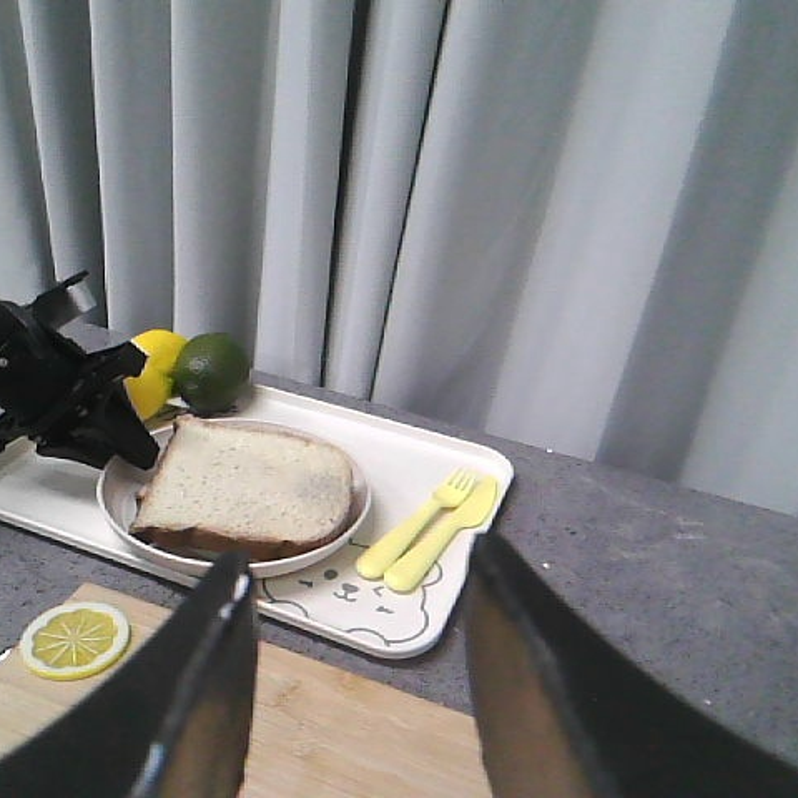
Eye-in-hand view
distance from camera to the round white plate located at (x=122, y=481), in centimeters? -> about 59.9 cm
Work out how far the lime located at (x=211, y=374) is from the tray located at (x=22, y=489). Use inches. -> about 7.0 in
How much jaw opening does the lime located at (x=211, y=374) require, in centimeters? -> about 6.3 cm
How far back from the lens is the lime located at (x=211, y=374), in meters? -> about 0.707 m
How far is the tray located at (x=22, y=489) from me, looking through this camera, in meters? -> about 0.616 m
